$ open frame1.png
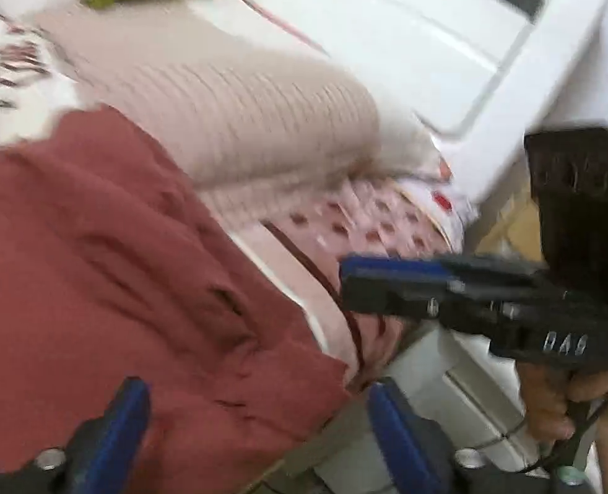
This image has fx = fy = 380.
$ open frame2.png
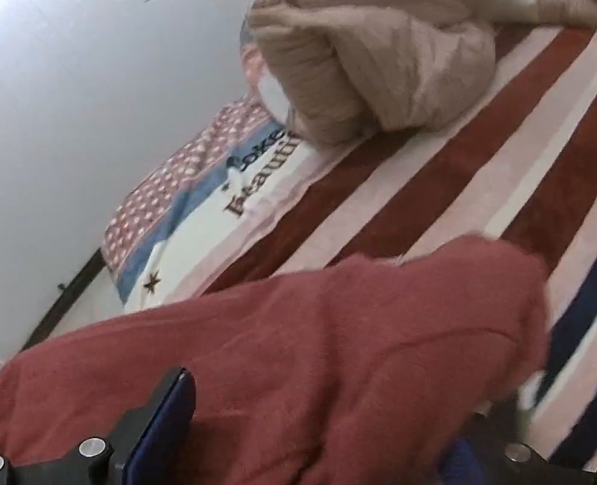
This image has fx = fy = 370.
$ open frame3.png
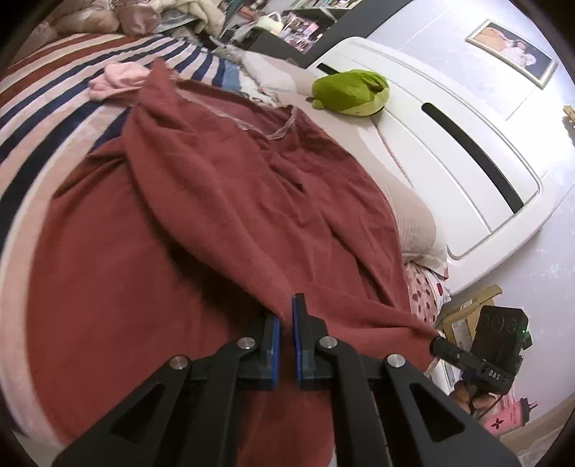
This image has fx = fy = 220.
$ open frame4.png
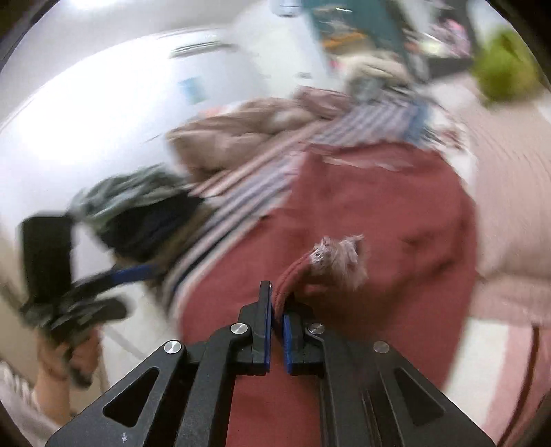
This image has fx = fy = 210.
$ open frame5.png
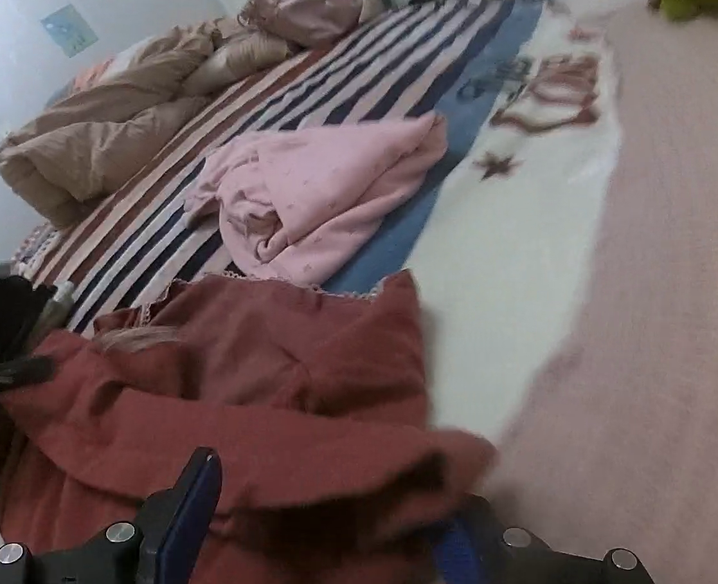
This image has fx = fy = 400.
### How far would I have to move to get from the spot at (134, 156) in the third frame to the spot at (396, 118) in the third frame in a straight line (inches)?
35.3 inches

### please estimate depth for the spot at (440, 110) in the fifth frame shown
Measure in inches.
13.1 inches

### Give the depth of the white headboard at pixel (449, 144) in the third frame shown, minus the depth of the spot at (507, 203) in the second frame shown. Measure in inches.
6.9 inches

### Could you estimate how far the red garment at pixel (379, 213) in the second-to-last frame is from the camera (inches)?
9.1 inches

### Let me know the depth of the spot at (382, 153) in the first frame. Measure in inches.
17.2 inches

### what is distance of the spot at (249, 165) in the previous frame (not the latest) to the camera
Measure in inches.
29.2 inches

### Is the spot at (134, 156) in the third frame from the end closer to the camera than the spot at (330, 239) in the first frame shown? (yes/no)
yes

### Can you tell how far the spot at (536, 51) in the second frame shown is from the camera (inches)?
21.2 inches

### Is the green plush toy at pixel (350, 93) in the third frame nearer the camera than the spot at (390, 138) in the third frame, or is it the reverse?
the green plush toy at pixel (350, 93) in the third frame

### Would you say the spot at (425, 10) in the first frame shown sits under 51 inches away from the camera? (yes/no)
yes

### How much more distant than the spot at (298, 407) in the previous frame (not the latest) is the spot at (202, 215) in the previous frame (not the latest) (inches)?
13.5 inches

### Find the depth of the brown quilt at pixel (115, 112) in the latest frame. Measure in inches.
27.6 inches

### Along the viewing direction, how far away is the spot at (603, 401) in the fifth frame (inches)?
4.8 inches

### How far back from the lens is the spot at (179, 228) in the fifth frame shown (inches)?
16.1 inches

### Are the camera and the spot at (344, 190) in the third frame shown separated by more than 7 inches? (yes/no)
yes

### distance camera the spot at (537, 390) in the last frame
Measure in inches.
5.4 inches

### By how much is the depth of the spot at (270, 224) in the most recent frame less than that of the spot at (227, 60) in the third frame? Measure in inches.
19.3 inches

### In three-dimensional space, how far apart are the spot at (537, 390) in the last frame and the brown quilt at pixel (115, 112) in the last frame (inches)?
36.9 inches

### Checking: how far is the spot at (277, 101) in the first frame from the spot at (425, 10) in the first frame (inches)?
16.1 inches

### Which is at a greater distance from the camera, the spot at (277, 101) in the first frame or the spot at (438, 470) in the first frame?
the spot at (277, 101) in the first frame

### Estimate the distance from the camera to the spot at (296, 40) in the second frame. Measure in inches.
15.6 inches

